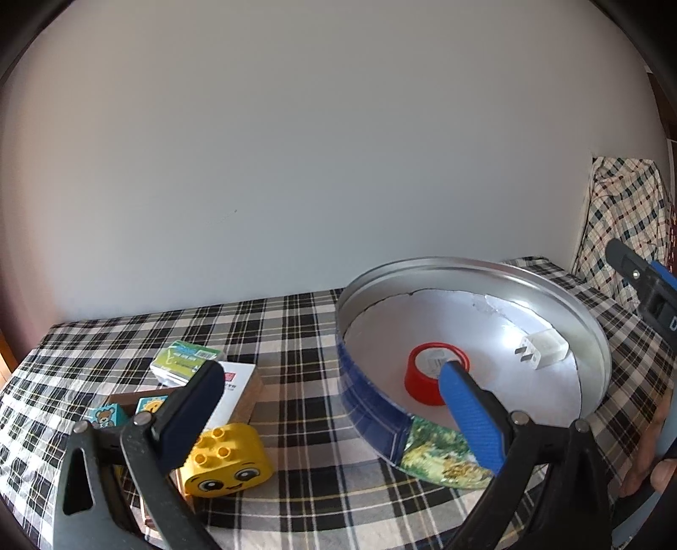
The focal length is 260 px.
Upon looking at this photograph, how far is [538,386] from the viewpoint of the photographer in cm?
16.9

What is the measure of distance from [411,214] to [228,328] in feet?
1.02

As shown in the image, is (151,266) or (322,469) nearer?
(322,469)

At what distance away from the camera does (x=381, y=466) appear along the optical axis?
14.6cm

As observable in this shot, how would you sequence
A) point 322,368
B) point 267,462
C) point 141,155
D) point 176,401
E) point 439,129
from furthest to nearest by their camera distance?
point 439,129 → point 141,155 → point 322,368 → point 267,462 → point 176,401

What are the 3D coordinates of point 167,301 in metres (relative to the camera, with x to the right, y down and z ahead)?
(-0.267, 0.020, 0.364)

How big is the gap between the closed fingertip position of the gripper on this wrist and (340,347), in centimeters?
4.3

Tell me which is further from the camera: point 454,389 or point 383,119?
point 383,119

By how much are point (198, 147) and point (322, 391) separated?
34.5 cm

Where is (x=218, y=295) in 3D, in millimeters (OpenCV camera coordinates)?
(-174, 9, 377)

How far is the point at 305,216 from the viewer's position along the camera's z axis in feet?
1.16

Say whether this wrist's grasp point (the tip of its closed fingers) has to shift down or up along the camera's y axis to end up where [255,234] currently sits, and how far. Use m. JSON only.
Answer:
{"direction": "up", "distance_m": 0.113}

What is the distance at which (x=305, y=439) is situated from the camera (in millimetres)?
172

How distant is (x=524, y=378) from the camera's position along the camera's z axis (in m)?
0.18

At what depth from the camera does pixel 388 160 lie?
33.5cm

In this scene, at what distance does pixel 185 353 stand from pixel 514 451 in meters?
0.27

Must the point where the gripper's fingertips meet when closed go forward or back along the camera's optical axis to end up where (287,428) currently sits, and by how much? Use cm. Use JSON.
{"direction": "forward", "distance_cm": 5.1}

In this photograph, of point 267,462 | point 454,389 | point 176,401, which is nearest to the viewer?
point 176,401

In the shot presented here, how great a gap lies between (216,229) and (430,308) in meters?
0.31

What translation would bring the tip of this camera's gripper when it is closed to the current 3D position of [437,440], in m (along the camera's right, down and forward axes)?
(0.053, 0.040, -0.026)

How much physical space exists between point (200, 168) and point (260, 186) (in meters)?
0.09

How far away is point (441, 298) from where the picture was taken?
1.052 feet

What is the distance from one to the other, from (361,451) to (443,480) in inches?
2.48

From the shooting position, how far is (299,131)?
30.2 cm

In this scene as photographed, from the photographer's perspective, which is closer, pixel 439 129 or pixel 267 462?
pixel 267 462

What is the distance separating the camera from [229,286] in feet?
1.23

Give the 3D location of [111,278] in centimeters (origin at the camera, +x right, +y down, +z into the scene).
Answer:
(-38.4, -2.0, 33.1)
